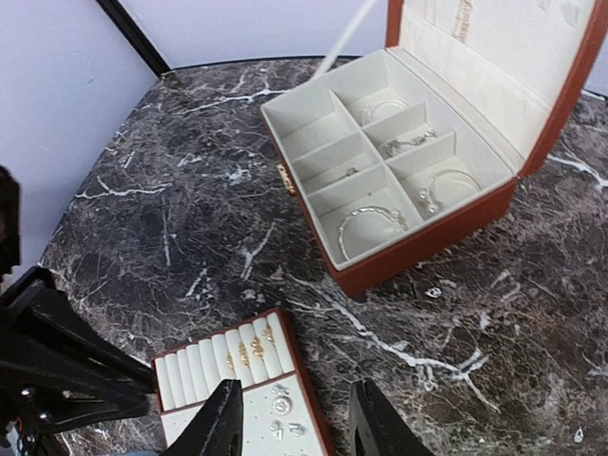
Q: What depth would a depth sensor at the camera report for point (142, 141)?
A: about 0.545 m
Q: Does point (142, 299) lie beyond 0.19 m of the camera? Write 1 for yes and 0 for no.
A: 1
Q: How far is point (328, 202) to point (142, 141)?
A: about 0.415 m
